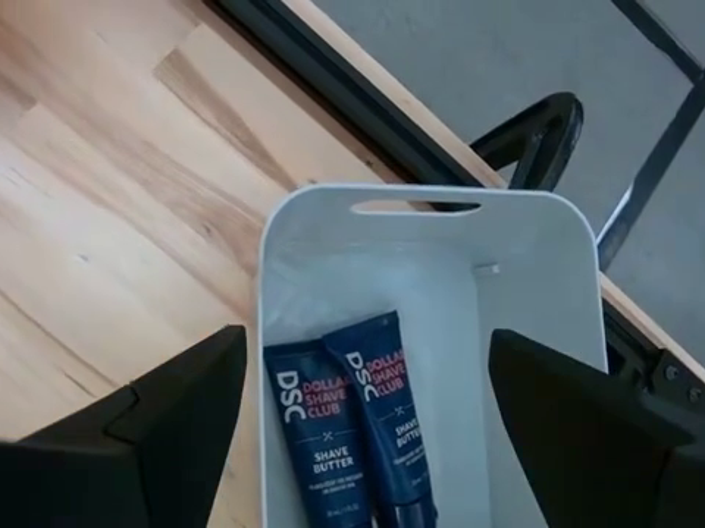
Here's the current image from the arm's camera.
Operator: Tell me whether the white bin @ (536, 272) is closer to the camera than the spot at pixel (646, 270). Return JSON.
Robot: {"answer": true}
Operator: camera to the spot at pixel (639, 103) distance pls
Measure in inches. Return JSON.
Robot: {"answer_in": 59}
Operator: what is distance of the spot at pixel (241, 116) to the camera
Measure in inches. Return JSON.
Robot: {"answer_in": 10}
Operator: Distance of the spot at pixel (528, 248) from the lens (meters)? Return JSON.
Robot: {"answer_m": 0.23}
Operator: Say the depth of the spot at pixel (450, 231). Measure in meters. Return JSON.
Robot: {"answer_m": 0.24}
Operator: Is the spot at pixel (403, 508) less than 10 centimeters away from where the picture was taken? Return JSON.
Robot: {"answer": false}
